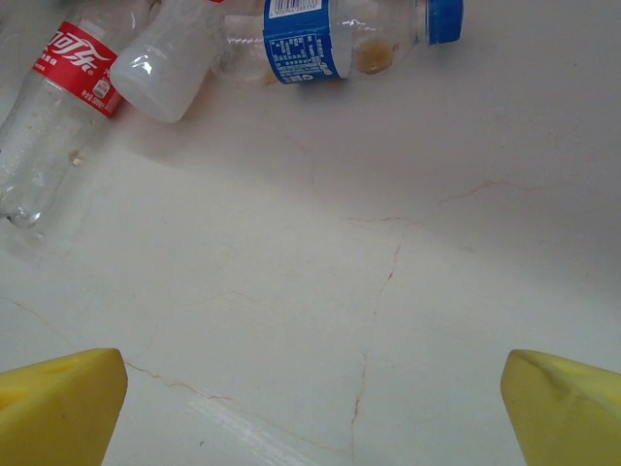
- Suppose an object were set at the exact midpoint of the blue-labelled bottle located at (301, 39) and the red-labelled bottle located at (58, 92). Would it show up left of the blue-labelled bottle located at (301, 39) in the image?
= yes
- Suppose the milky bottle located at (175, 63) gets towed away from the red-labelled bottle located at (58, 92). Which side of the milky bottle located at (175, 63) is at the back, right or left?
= left
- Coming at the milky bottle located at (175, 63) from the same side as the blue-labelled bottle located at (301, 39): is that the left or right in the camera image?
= right
